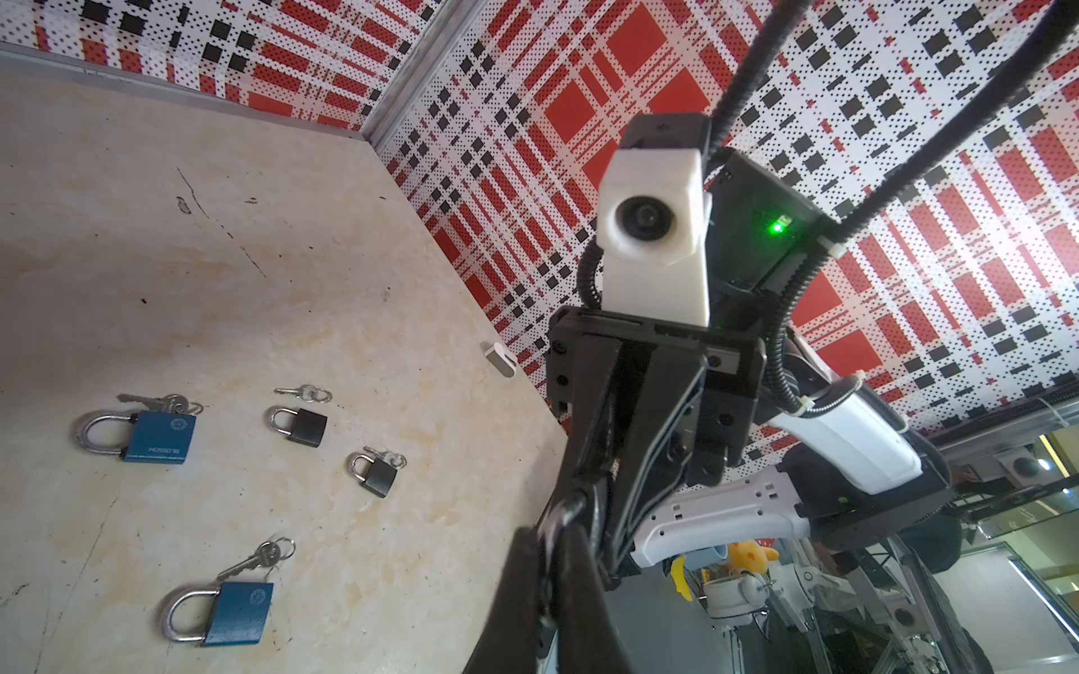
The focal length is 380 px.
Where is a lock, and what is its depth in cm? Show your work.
Position in the image: (376, 478)
Edges: (352, 454), (394, 479)
Apparent size = √((394 - 352)² + (479 - 454)²) = 49 px
Real size ≈ 5.3 cm
Distance from the camera = focal length · real size / apparent size = 380 · 5.3 / 49 = 41.1 cm
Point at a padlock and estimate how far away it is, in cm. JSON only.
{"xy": [241, 600], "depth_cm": 28.8}
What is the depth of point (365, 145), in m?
0.73
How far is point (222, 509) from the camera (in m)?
0.32
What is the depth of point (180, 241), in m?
0.39
